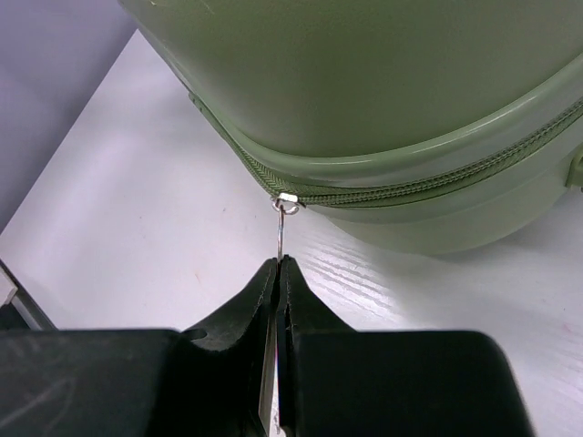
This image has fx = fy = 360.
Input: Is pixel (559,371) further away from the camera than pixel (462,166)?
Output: Yes.
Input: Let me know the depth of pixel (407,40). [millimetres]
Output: About 75 mm.
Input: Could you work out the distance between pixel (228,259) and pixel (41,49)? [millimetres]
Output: About 517 mm.
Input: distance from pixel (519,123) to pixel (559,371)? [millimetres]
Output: About 139 mm.
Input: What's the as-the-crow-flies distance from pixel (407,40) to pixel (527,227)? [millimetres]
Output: About 174 mm.
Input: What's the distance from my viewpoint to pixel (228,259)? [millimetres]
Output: About 305 mm.
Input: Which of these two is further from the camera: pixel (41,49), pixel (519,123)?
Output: Pixel (41,49).
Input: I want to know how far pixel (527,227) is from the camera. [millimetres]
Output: About 203 mm.
